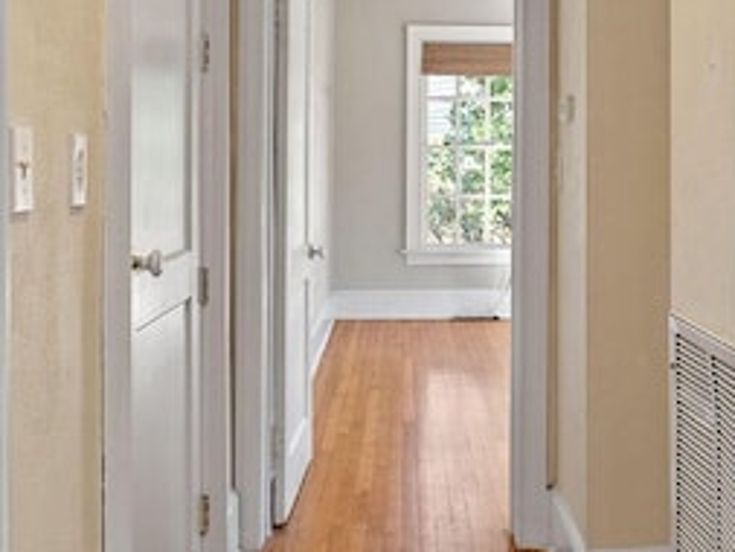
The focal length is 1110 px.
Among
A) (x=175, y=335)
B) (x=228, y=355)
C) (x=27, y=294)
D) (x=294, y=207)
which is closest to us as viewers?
(x=27, y=294)

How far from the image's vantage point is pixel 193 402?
3.06m

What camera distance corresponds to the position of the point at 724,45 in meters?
1.67

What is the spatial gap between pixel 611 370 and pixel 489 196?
17.8 ft

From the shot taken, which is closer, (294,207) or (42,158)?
(42,158)

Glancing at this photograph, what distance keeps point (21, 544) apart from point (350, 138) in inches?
261

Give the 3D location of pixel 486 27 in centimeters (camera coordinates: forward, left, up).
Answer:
(796, -87, 182)

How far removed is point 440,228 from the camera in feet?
27.3

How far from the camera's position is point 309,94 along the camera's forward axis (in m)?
5.23

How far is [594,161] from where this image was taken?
9.55ft

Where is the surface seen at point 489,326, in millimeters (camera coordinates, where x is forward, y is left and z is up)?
(8003, -885, -357)

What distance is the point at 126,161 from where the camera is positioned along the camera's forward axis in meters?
2.12

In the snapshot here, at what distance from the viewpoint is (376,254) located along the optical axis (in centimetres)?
830

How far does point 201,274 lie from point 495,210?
17.7ft

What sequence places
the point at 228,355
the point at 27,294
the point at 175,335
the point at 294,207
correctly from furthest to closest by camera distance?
the point at 294,207 > the point at 228,355 > the point at 175,335 > the point at 27,294

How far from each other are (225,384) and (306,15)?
2158 millimetres

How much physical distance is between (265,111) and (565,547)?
5.23ft

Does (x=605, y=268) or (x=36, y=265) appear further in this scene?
(x=605, y=268)

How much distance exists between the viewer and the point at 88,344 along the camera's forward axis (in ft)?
6.55

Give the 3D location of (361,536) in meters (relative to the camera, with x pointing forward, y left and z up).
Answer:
(3.71, 0.01, -0.82)

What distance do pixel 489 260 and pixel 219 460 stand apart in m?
5.22

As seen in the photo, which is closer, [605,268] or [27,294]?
[27,294]

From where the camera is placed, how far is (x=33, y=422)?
5.59 feet
